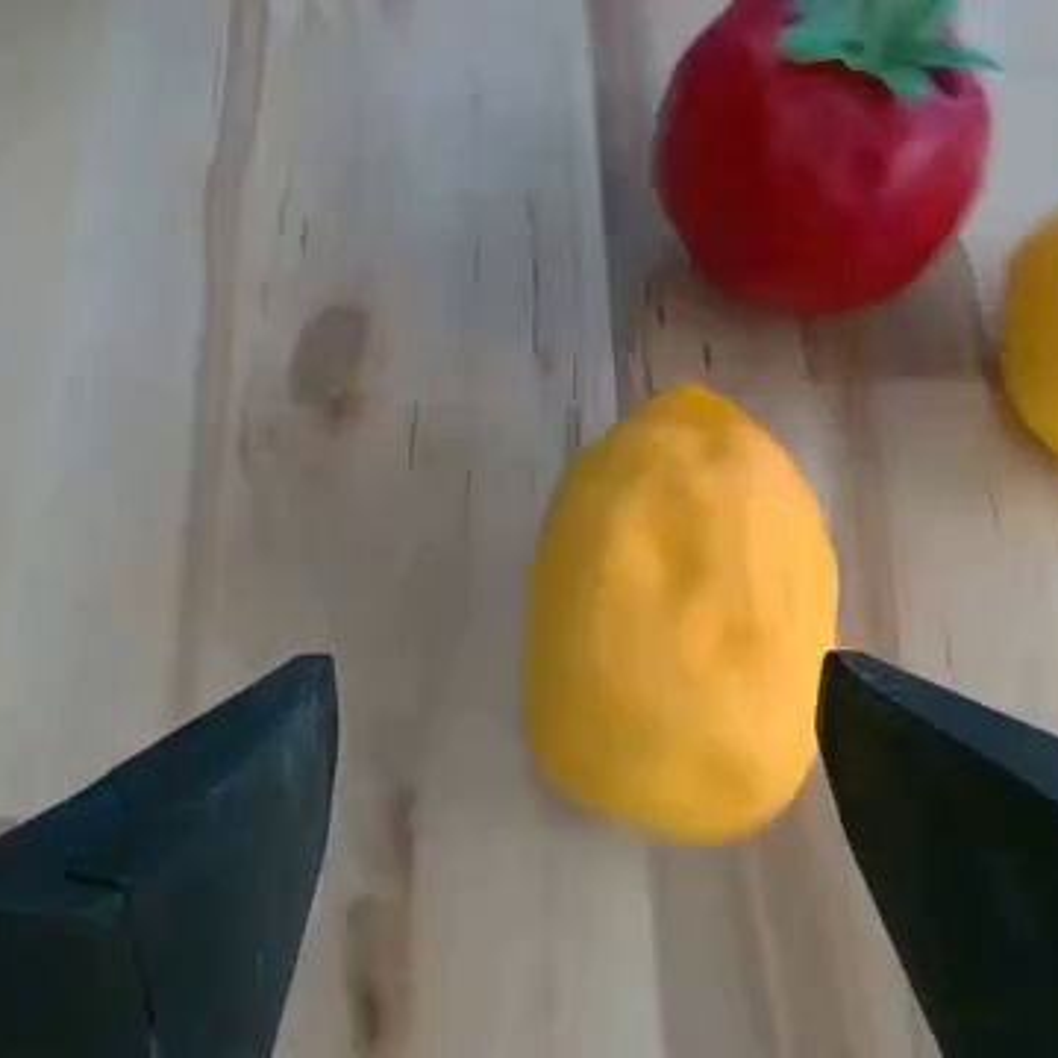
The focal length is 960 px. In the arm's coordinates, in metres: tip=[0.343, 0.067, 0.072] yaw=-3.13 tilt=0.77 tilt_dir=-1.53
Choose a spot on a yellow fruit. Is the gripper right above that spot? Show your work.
Yellow fruit: at (680, 577)
Going straight down, the gripper lands at: (580, 759)
Gap right in the image: about 0.015 m
Gap up in the image: about 0.025 m
Image right, in the arm's axes = (cos(yaw), sin(yaw)) = (cos(-3.13), sin(-3.13)) = (-1.000, -0.012)
Image up, in the arm's axes = (-sin(yaw), cos(yaw)) = (0.012, -1.000)
Move = gap right * image right + gap up * image up = 0.015 * (-1.000, -0.012) + 0.025 * (0.012, -1.000) = (-0.015, -0.025) m
Target = tip + move = (0.343, 0.067) + (-0.015, -0.025) = (0.328, 0.042) m
Distance to move = sqrt((-0.015)^2 + (-0.025)^2) = 0.029 m
Lined up (within 0.02 m)? 0.029 >= 0.02, so no
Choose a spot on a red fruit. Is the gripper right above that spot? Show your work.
Red fruit: at (824, 119)
Going straight down, the gripper lands at: (580, 759)
Gap right in the image: about 0.045 m
Gap up in the image: about 0.107 m
Image right, in the arm's axes = (cos(yaw), sin(yaw)) = (cos(-3.13), sin(-3.13)) = (-1.000, -0.012)
Image up, in the arm's axes = (-sin(yaw), cos(yaw)) = (0.012, -1.000)
Move = gap right * image right + gap up * image up = 0.045 * (-1.000, -0.012) + 0.107 * (0.012, -1.000) = (-0.044, -0.108) m
Target = tip + move = (0.343, 0.067) + (-0.044, -0.108) = (0.299, -0.041) m
Distance to move = sqrt((-0.044)^2 + (-0.108)^2) = 0.117 m
Lined up (within 0.02 m)? 0.117 >= 0.02, so no
